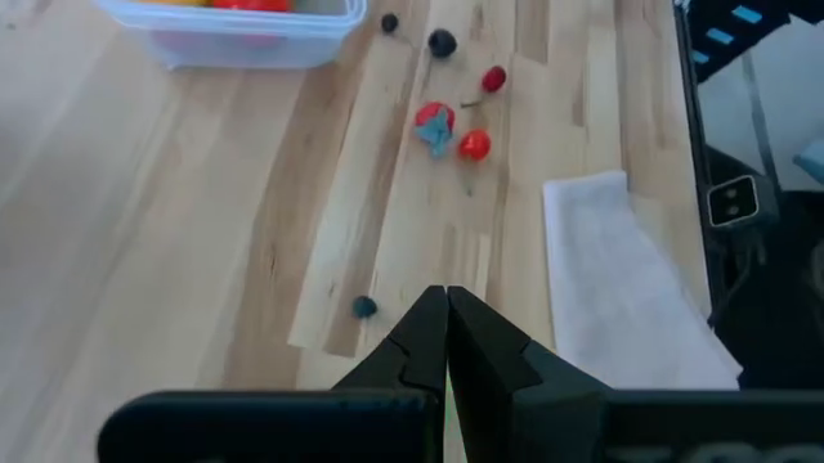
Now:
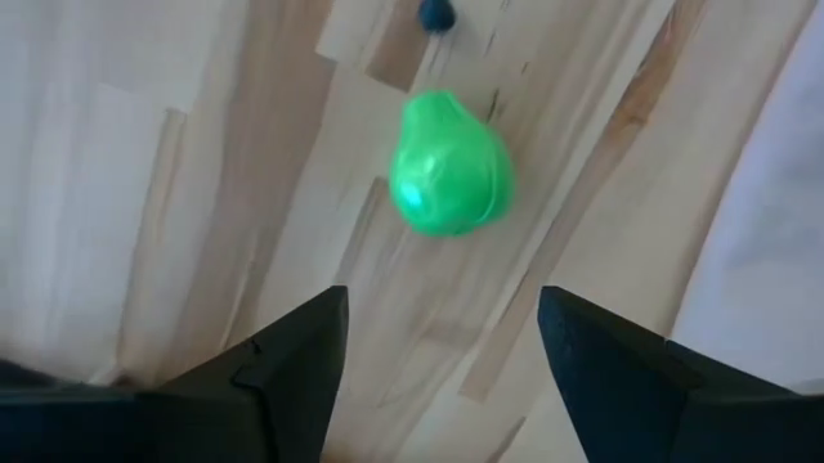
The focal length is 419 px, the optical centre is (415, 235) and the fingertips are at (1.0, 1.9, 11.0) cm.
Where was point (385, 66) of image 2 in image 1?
[335, 344]
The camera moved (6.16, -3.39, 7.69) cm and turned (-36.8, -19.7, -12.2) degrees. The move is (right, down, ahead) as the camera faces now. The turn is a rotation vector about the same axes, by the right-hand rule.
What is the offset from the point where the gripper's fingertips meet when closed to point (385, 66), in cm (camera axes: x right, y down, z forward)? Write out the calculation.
Match in image 1: (335, 344)
Lens distortion: small
Without the rotation = (335, 344) rotated by (36.8, 19.7, 12.2) degrees = (493, 59)
Shift in x = 493 - 385 = 108 px
Pixels from centre = 493 - 415 = 78 px
Depth = (focal length · move right - pixels from centre · move ahead) / shift = (419 · 6.16 - 78 · 7.69) / 108 = (2581.04 - 599.82) / 108 = 1981.22 / 108 = 18.3 cm
Right of the camera = (x - centre x) · depth / focal length = (385 - 415) · 18.3 / 419 = -1.3 cm
Down from the camera = (y - centre y) · depth / focal length = (66 - 235) · 18.3 / 419 = -7.4 cm
From the fingertips = (right, down, depth) - fingertips = (-1.3, -7.4, 18.3) - (1.0, 1.9, 11.0) = (-2.3, -9.3, 7.3) cm
Between the fingers? no
